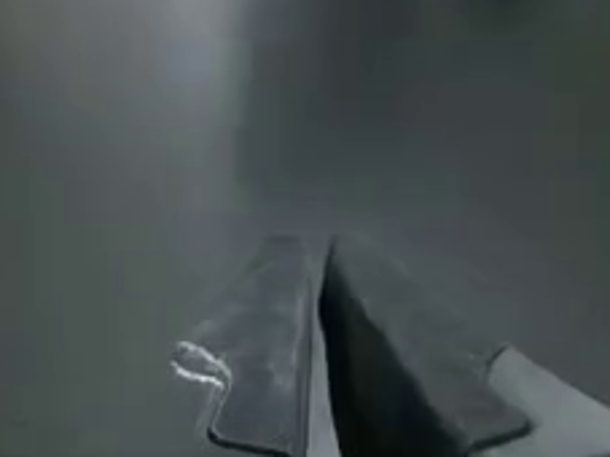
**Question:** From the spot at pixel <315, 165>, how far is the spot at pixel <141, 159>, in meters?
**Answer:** 0.072 m

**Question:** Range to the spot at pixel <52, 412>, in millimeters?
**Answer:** 315 mm

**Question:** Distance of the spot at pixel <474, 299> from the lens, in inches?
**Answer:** 11.7 in

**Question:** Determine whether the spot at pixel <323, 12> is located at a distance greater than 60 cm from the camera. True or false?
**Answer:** False

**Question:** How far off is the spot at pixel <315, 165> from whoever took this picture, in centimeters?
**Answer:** 32.9 cm

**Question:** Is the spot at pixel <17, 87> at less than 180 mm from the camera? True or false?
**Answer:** False

